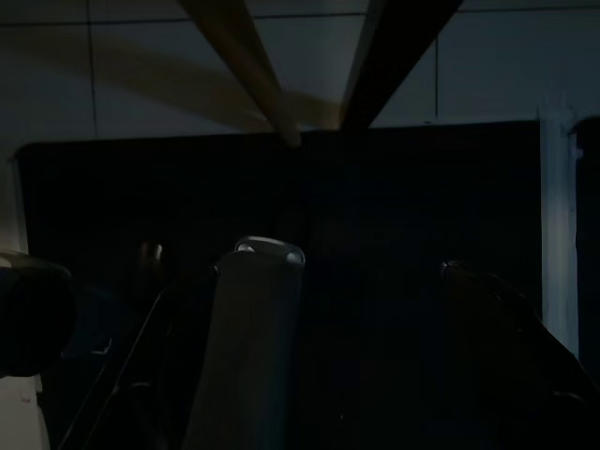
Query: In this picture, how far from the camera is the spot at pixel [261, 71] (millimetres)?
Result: 372 millimetres
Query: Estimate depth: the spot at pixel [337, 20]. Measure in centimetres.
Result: 61.6 centimetres
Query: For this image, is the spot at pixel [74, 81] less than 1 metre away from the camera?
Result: yes
